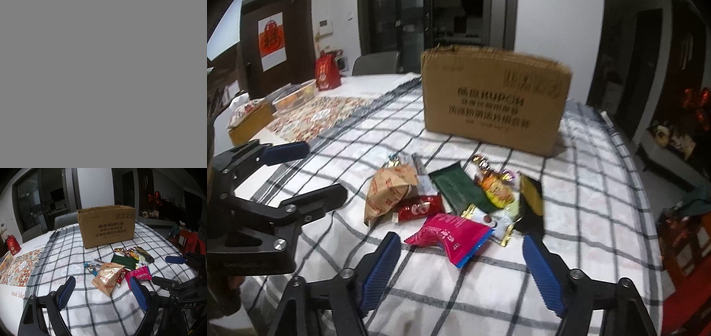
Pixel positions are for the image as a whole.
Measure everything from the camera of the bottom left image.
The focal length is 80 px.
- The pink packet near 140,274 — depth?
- About 178 millimeters from the camera.
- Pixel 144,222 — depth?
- About 1937 millimeters from the camera.
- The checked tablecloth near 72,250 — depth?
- About 333 millimeters from the camera.
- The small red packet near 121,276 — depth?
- About 199 millimeters from the camera.
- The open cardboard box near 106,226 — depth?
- About 283 millimeters from the camera.
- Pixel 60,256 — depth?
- About 311 millimeters from the camera.
